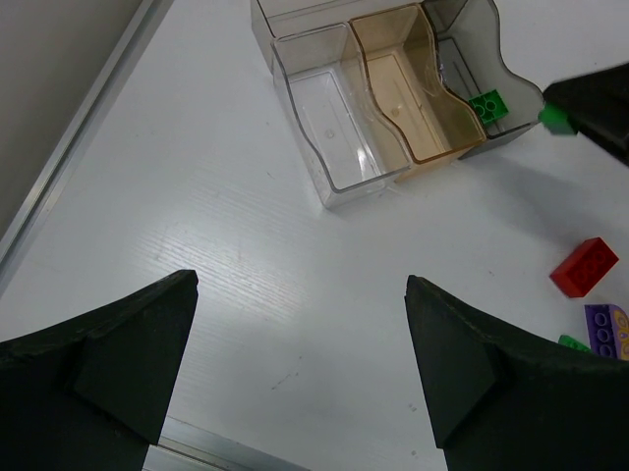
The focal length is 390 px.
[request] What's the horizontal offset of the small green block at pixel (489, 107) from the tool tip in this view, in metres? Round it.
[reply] Right 0.20 m
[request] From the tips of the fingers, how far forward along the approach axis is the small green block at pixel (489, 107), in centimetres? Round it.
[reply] 30 cm
